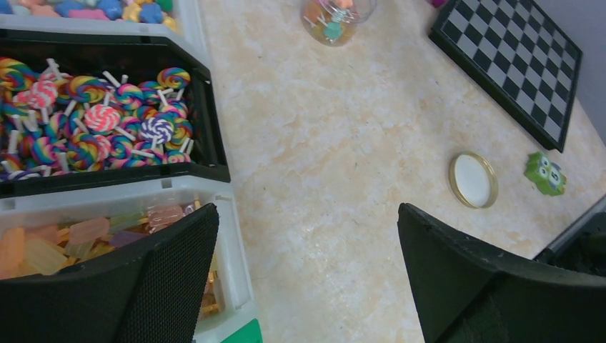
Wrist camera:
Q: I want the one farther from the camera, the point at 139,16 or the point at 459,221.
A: The point at 459,221
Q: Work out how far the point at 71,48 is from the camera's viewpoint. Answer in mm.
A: 233 millimetres
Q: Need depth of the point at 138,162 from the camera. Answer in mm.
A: 255 millimetres
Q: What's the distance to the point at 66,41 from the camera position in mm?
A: 229 millimetres
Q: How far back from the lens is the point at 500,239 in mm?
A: 444 millimetres
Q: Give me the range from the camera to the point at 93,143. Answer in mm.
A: 243 millimetres
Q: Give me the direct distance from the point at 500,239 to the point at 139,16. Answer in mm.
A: 536 millimetres
